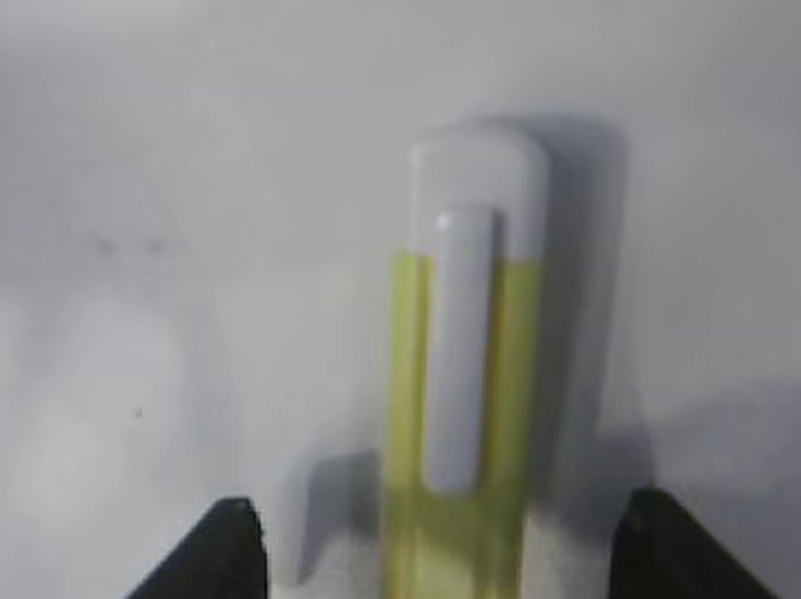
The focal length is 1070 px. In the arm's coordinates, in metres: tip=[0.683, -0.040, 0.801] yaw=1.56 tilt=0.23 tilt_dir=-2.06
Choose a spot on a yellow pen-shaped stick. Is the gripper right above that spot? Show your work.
Yellow pen-shaped stick: at (460, 543)
Spot straight below the gripper: (433, 525)
Error right in the image ≈ 0.004 m
Error up in the image ≈ 0.002 m
Image right, in the arm's axes = (cos(yaw), sin(yaw)) = (cos(1.56), sin(1.56)) = (0.011, 1.000)
Image up, in the arm's axes = (-sin(yaw), cos(yaw)) = (-1.000, 0.011)
Move = error right · image right + error up · image up = 0.004 · (0.011, 1.000) + 0.002 · (-1.000, 0.011) = (-0.002, 0.004) m
Goal = tip + move = (0.683, -0.040) + (-0.002, 0.004) = (0.681, -0.036) m
Distance to move = √((-0.002)² + 0.004²) = 0.004 m
Lined up (within 0.02 m)? 0.004 < 0.02, so yes
